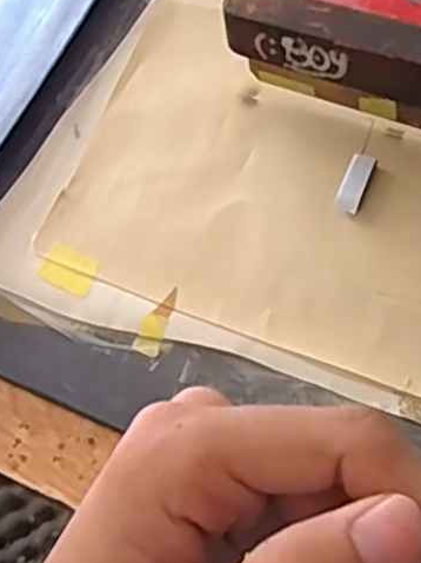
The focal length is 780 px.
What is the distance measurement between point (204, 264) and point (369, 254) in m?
0.081

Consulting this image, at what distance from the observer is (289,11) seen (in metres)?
0.366

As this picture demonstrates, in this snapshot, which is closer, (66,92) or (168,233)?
(168,233)

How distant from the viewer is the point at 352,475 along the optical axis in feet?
0.516

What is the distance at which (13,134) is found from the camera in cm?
43.2

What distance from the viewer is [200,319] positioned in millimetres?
375

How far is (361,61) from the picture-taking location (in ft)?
1.165

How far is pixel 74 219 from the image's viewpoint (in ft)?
1.343

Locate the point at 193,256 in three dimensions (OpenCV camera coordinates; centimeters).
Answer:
(-0.8, -1.3, 38.8)

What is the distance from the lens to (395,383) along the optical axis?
34.5 centimetres

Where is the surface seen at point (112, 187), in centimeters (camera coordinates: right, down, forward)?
(-5.2, -5.0, 41.4)

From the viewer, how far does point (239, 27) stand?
37.5cm

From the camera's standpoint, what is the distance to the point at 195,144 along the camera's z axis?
419 mm

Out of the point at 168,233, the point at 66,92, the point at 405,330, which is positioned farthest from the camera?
the point at 66,92

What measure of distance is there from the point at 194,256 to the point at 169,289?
0.067ft

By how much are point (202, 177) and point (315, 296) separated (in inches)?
3.58

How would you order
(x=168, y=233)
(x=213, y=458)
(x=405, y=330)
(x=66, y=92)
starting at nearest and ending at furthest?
(x=213, y=458) → (x=405, y=330) → (x=168, y=233) → (x=66, y=92)

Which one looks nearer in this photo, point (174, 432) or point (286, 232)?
point (174, 432)

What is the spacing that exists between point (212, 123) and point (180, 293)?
103 millimetres

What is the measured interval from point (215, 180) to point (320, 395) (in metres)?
0.124

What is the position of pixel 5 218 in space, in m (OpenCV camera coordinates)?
(-0.107, -0.034, 0.419)

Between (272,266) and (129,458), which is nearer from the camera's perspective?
(129,458)

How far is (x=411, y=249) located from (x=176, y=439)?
9.19 inches
